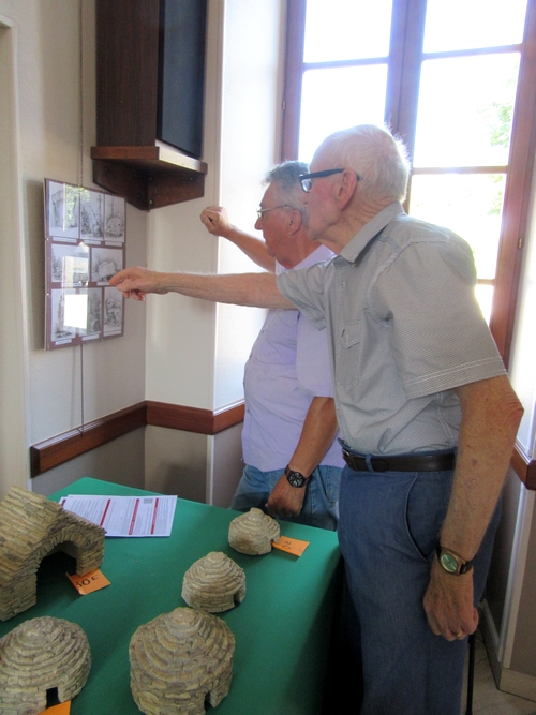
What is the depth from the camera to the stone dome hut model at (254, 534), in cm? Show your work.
Edge pixels: (228, 532), (280, 532)
True size across the line of sight ≈ 12.3 cm
Size in the image = 280 - 228 = 52 px
Focal length ≈ 500 px
Distance = focal length × true size / size in the image = 500 × 12.3 / 52 = 118.3 cm
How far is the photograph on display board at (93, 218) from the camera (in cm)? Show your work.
Edge pixels: (92, 189), (91, 242)
True size across the line of sight ≈ 17.5 cm
Size in the image = √((92 - 91)² + (242 - 189)²) = 53 px
Distance = focal length × true size / size in the image = 500 × 17.5 / 53 = 165.1 cm
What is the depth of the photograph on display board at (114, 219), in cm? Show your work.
Edge pixels: (115, 196), (114, 244)
True size across the line of sight ≈ 17.3 cm
Size in the image = √((115 - 114)² + (244 - 196)²) = 48 px
Distance = focal length × true size / size in the image = 500 × 17.3 / 48 = 180.2 cm
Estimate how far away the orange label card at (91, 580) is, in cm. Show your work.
Edge pixels: (72, 585), (108, 579)
True size across the line of sight ≈ 7.5 cm
Size in the image = √((108 - 72)² + (585 - 579)²) = 36 px
Distance = focal length × true size / size in the image = 500 × 7.5 / 36 = 104.2 cm
